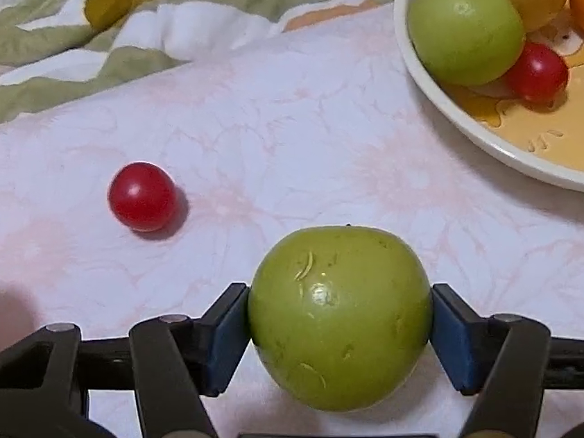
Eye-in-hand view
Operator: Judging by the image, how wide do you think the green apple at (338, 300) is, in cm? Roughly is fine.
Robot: It's about 5 cm across.
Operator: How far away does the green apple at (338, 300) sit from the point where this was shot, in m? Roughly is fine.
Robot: 0.12 m.
